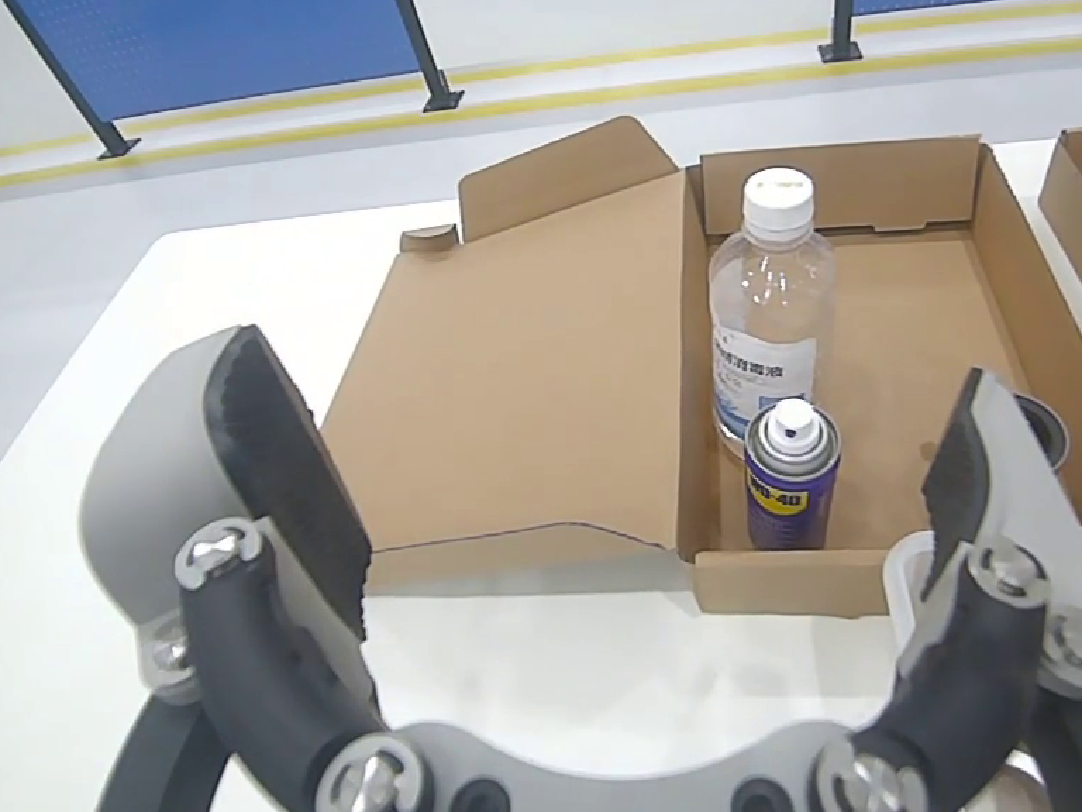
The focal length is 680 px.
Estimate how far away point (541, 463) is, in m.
0.382
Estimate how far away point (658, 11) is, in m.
2.342
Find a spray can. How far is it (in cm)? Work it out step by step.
Pixel: (793, 443)
Edges: (745, 473), (836, 473)
Size in pixels = 836 - 745 = 91 px
True size ≈ 4.0 cm
Depth = focal length * true size / size in pixels = 680 * 4.0 / 91 = 29.9 cm
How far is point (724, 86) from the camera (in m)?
2.259
